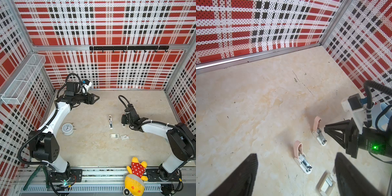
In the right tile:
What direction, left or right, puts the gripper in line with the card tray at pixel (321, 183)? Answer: right
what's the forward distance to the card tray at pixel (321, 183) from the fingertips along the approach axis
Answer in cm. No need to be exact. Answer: 14
